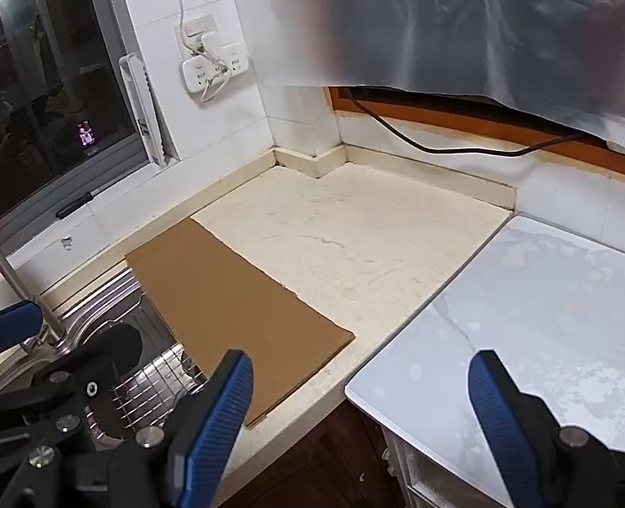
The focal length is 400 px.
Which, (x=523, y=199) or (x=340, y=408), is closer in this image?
(x=340, y=408)

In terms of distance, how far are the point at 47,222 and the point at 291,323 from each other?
0.615m

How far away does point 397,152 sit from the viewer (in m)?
0.700

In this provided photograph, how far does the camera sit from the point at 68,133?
71.6 cm

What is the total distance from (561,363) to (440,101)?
435 mm

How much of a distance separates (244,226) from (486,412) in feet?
2.140

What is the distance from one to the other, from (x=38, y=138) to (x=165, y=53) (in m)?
0.332

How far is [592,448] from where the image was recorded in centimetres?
6.2

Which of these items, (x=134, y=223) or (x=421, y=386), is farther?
(x=134, y=223)

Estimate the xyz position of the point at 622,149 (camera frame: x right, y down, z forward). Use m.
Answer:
(0.352, -0.122, 0.343)

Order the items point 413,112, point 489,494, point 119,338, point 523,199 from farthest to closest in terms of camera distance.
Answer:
point 413,112, point 523,199, point 489,494, point 119,338

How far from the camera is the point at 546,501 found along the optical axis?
0.187ft

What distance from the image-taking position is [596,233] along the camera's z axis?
0.455 meters

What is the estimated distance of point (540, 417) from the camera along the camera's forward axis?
0.077m

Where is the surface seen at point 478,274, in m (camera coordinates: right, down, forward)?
(0.213, 0.028, 0.483)

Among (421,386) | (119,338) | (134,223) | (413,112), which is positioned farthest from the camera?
(134,223)

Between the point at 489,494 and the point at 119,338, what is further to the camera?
the point at 489,494

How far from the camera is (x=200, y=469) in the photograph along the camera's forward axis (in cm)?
7.5

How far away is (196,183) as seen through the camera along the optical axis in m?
0.813

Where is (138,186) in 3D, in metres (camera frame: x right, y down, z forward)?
(-0.352, -0.132, 0.738)

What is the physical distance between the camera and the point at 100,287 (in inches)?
27.13

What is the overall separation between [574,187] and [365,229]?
323 millimetres

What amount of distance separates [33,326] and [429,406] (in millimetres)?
344
